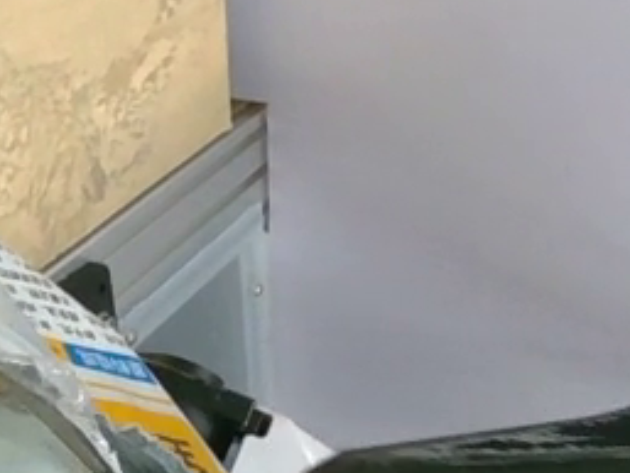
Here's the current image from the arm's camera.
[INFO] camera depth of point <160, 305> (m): 0.67
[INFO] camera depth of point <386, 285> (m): 0.76
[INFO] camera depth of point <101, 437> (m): 0.13
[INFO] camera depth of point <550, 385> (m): 0.74
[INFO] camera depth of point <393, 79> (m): 0.69
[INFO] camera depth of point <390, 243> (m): 0.75
